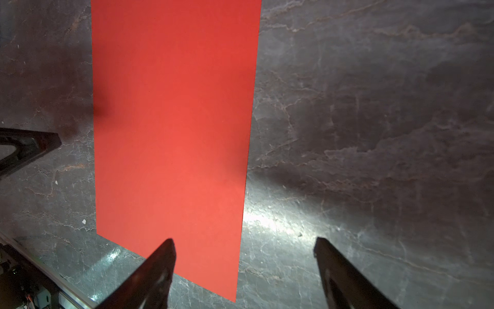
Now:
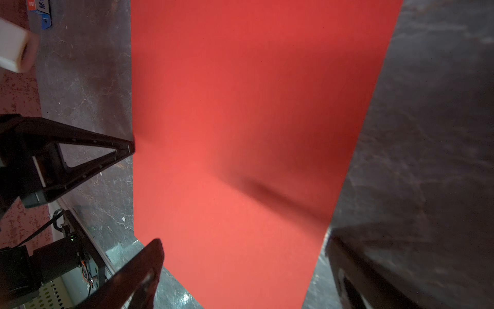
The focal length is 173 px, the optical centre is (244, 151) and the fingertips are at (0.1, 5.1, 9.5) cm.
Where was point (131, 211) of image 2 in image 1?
[93, 208]
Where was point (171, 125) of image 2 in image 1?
[132, 113]
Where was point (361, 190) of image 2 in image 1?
[260, 121]
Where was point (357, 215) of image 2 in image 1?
[262, 138]
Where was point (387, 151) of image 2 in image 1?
[268, 93]
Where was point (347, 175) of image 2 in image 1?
[253, 114]
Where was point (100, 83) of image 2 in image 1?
[58, 92]
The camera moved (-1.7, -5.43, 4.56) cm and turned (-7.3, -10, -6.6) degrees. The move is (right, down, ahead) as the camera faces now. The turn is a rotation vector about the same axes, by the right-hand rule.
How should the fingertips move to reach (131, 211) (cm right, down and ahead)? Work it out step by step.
Match in image 1: (93, 208)
Lens distortion: small
Without the rotation = (93, 208) rotated by (7.3, 10, 6.6) degrees = (139, 166)
Parallax in y = 166 - 211 = -45 px
Pixels from centre = 166 - 151 = 15 px
Depth = (focal length × move down - pixels from centre × move ahead) / parallax = (173 × (-5.43) - 15 × 4.56) / (-45) = (-939.39 - 68.4) / (-45) = -1007.79 / (-45) = 22.4 cm
Right of the camera ≈ -14.6 cm
Down from the camera ≈ 7.2 cm
From the fingertips = (right, down, depth) - fingertips = (-14.6, 7.2, 22.4) - (0.1, 5.1, 9.5) = (-14.7, 2.1, 12.9) cm
If I closed now, would that point be between the fingertips? no
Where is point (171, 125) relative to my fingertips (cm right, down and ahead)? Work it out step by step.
Match in image 1: (132, 113)
Lens distortion: small
Without the rotation = (132, 113) rotated by (7.3, 10, 6.6) degrees = (173, 83)
Parallax in y = 83 - 125 = -42 px
Pixels from centre = 83 - 151 = -68 px
Depth = (focal length × move down - pixels from centre × move ahead) / parallax = (173 × (-5.43) - (-68) × 4.56) / (-42) = (-939.39 - (-310.08)) / (-42) = -629.31 / (-42) = 15.0 cm
Right of the camera ≈ -6.3 cm
Down from the camera ≈ -2.1 cm
From the fingertips = (right, down, depth) - fingertips = (-6.3, -2.1, 15.0) - (0.1, 5.1, 9.5) = (-6.4, -7.2, 5.5) cm
If I closed now, would that point be between the fingertips? no
